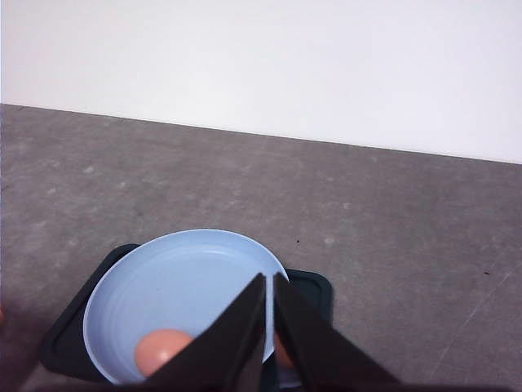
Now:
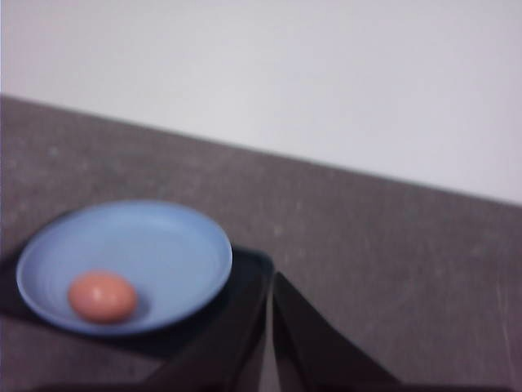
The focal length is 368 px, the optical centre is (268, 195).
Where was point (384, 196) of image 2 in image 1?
[435, 180]
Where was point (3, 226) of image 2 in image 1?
[58, 270]
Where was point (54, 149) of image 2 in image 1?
[89, 168]
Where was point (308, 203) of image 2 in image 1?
[355, 201]
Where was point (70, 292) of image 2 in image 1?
[138, 356]
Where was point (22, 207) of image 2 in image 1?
[71, 245]
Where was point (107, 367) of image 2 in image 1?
out of view
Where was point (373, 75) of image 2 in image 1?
[415, 46]
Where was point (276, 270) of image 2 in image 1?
[335, 294]
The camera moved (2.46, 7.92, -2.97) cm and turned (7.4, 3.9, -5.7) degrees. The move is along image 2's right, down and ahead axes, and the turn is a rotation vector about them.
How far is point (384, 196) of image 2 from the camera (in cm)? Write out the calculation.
Match in image 1: (435, 180)
Lens distortion: small
Corrected for the turn = (435, 180) rotated by (-7.4, -3.9, 5.7) degrees = (405, 242)
Parallax in y = 242 - 196 = 46 px
Pixels from centre = 242 - 195 = 47 px
Depth = (focal length * move down - pixels from centre * move ahead) / parallax = (368 * 7.92 - 47 * (-2.97)) / 46 = (2914.56 - (-139.59)) / 46 = 3054.15 / 46 = 66.4 cm
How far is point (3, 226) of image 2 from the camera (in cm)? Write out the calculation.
Match in image 1: (58, 270)
Lens distortion: small
Corrected for the turn = (58, 270) rotated by (-7.4, -3.9, 5.7) degrees = (6, 301)
Parallax in y = 301 - 226 = 75 px
Pixels from centre = 301 - 195 = 106 px
Depth = (focal length * move down - pixels from centre * move ahead) / parallax = (368 * 7.92 - 106 * (-2.97)) / 75 = (2914.56 - (-314.82)) / 75 = 3229.38 / 75 = 43.1 cm
